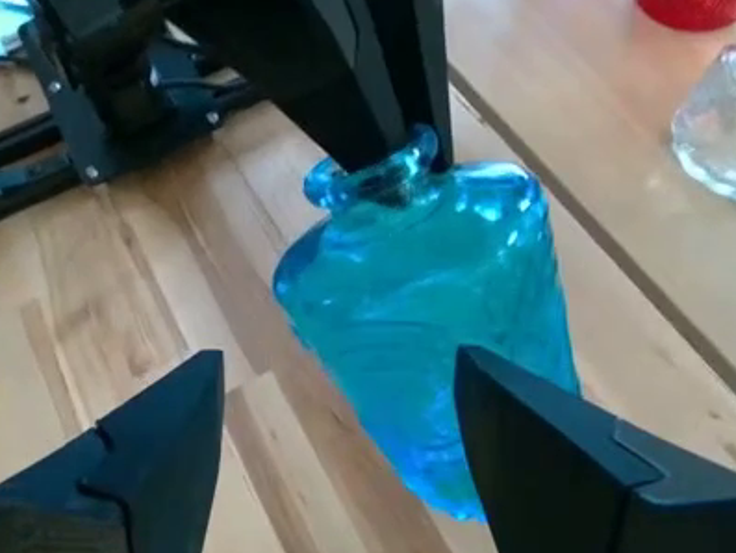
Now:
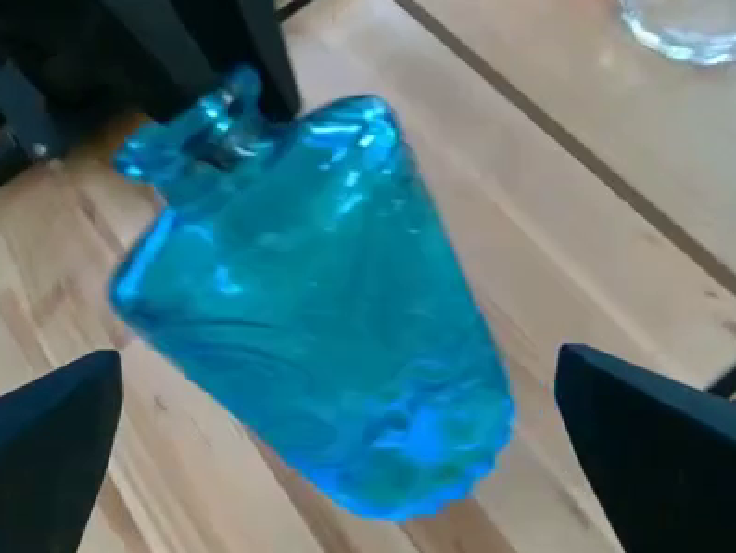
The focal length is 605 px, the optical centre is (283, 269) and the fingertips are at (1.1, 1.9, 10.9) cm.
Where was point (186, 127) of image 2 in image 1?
[372, 170]
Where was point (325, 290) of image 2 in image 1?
[466, 320]
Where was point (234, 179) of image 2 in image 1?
[400, 218]
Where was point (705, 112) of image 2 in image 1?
out of view
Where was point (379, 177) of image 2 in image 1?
[532, 238]
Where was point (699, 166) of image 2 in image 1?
[732, 291]
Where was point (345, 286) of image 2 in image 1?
[484, 320]
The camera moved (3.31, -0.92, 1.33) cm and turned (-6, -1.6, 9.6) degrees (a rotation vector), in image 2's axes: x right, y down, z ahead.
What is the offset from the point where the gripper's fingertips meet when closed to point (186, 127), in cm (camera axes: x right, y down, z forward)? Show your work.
Match in image 1: (372, 170)
Lens distortion: small
Without the rotation = (372, 170) rotated by (6, 1.6, -9.6) degrees = (368, 88)
Parallax in x = 368 - 186 = 182 px
Pixels from centre = 368 - 283 = 85 px
Depth = (focal length × move right - pixels from centre × move ahead) / parallax = (605 × 3.31 - 85 × 1.33) / 182 = (2002.55 - 113.05) / 182 = 1889.5 / 182 = 10.4 cm
Right of the camera = (x - centre x) × depth / focal length = (186 - 283) × 10.4 / 605 = -1.7 cm
Down from the camera = (y - centre y) × depth / focal length = (127 - 269) × 10.4 / 605 = -2.4 cm
From the fingertips = (right, down, depth) - fingertips = (-1.7, -2.4, 10.4) - (1.1, 1.9, 10.9) = (-2.8, -4.3, -0.5) cm
Would the fingertips close on that exact spot? no
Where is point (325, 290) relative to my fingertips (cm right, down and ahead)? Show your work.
Match in image 1: (466, 320)
Lens distortion: small
Without the rotation = (466, 320) rotated by (6, 1.6, -9.6) degrees = (485, 224)
Parallax in x = 485 - 325 = 160 px
Pixels from centre = 485 - 283 = 202 px
Depth = (focal length × move right - pixels from centre × move ahead) / parallax = (605 × 3.31 - 202 × 1.33) / 160 = (2002.55 - 268.66) / 160 = 1733.89 / 160 = 10.8 cm
Right of the camera = (x - centre x) × depth / focal length = (325 - 283) × 10.8 / 605 = 0.7 cm
Down from the camera = (y - centre y) × depth / focal length = (290 - 269) × 10.8 / 605 = 0.4 cm
From the fingertips = (right, down, depth) - fingertips = (0.7, 0.4, 10.8) - (1.1, 1.9, 10.9) = (-0.4, -1.5, -0.1) cm
Would the fingertips close on that exact spot? maybe
